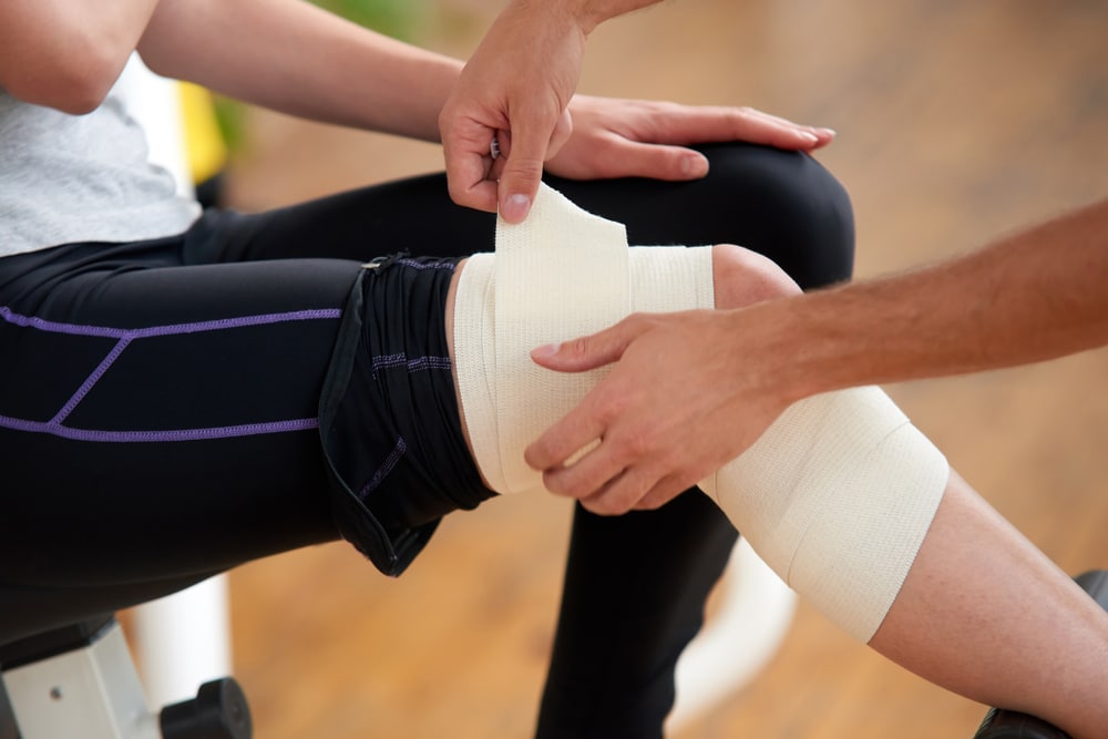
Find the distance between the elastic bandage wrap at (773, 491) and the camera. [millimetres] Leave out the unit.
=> 1134
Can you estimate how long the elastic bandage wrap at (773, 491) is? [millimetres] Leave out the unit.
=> 310
